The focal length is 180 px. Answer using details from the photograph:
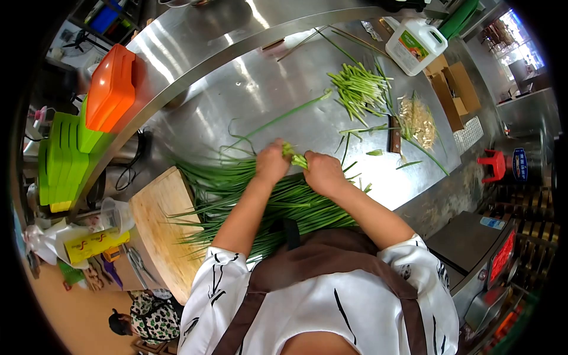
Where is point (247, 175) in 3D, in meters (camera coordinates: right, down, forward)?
(-0.116, -0.009, 0.514)

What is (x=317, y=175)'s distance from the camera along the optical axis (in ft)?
1.188

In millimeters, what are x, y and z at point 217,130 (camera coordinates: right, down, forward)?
(-218, -150, 525)

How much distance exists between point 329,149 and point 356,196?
0.200m

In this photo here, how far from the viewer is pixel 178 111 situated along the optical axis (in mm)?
542

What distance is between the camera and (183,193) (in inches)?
20.04

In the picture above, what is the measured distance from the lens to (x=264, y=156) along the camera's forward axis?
421 millimetres

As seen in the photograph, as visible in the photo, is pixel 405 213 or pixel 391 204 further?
pixel 405 213

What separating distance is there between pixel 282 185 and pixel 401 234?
33.1 cm

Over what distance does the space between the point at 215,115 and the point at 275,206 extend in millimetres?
339

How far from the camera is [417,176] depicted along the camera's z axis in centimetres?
48.9

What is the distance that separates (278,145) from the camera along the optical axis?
42.6cm

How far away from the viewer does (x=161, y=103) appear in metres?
0.250

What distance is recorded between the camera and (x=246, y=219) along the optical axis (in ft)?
1.170

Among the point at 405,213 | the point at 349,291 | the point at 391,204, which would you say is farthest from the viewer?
the point at 405,213

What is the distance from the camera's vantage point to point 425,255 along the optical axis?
22.7 cm

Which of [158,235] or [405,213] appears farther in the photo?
[405,213]

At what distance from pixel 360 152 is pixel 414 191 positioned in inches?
9.34

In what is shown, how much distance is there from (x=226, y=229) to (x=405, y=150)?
21.94 inches

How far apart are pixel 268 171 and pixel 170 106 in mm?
497

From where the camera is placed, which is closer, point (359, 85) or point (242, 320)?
point (242, 320)

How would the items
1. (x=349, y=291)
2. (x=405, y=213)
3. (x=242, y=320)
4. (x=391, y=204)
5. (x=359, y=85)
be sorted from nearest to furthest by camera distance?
(x=242, y=320), (x=349, y=291), (x=359, y=85), (x=391, y=204), (x=405, y=213)

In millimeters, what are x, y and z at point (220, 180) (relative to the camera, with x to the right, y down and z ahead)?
(-203, 5, 522)
